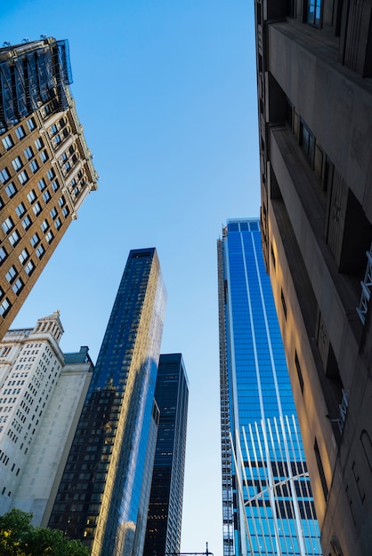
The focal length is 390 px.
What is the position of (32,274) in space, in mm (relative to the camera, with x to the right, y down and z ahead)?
(-18670, -487, 47438)

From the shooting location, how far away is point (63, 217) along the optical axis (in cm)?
5600

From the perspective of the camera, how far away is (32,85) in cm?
5056

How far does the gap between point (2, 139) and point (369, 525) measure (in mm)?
46752

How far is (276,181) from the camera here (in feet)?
110

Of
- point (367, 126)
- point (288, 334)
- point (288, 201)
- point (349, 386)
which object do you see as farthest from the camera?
point (288, 334)

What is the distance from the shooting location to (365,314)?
48.4ft

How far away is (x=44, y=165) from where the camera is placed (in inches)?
2013

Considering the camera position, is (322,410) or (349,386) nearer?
(349,386)

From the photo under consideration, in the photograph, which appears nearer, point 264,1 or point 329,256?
point 329,256

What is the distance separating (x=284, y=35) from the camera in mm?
22797

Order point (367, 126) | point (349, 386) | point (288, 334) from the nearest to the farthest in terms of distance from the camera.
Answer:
point (367, 126)
point (349, 386)
point (288, 334)

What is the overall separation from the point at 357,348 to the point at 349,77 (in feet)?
33.0

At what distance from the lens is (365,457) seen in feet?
49.7

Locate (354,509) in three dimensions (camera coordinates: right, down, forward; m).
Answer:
(7.20, 9.90, 16.66)

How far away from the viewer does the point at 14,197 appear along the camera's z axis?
1734 inches

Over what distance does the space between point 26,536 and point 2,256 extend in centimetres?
3204

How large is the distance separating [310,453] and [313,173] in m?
19.4

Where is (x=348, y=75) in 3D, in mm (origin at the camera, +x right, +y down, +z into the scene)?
(5966, -7437, 14328)

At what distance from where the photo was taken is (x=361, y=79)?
13852 millimetres

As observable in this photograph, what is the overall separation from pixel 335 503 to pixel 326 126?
18134 millimetres

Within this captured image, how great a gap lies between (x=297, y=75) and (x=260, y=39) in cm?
1490

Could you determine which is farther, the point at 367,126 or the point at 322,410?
the point at 322,410
